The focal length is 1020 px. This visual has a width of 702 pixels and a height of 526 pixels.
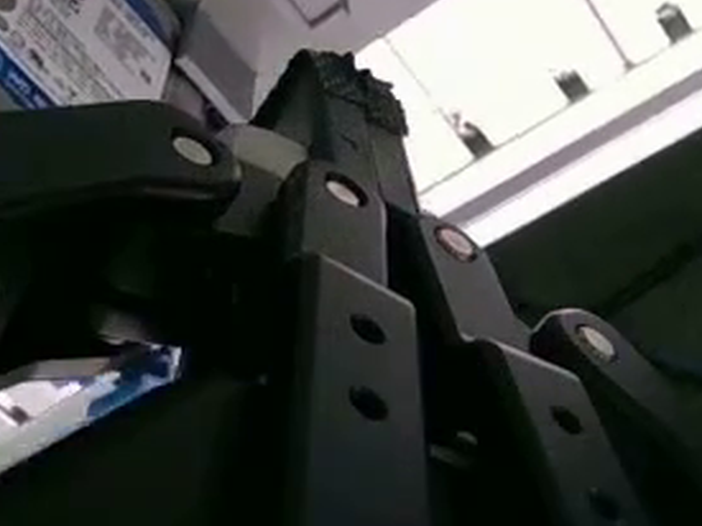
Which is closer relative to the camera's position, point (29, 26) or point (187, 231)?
point (187, 231)

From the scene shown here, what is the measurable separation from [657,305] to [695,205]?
151 mm

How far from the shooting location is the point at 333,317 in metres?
0.092

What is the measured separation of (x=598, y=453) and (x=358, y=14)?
260mm

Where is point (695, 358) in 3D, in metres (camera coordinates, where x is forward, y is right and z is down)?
(1.468, 0.478, 0.131)

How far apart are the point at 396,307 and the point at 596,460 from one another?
0.89 inches

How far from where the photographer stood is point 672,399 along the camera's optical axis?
0.120 meters

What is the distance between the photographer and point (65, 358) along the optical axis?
0.104 metres

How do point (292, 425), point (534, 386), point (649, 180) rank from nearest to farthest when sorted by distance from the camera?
point (292, 425), point (534, 386), point (649, 180)

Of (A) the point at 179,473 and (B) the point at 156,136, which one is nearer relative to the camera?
(A) the point at 179,473

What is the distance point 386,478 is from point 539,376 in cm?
3.0

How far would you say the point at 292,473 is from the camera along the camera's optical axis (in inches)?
2.89

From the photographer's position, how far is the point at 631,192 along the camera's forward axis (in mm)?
1373

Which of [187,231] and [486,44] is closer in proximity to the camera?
[187,231]

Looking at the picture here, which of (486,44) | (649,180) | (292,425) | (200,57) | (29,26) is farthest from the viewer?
(649,180)

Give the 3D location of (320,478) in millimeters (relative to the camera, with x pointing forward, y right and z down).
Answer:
(74, -2, 15)

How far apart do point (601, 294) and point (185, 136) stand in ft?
4.602

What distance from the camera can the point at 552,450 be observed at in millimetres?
92

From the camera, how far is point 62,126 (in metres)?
0.101

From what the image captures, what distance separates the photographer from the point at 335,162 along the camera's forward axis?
13.4cm

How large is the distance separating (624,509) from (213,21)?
0.272 m

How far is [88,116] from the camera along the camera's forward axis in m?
0.105

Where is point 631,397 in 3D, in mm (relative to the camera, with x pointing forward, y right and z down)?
(113, 30, 14)
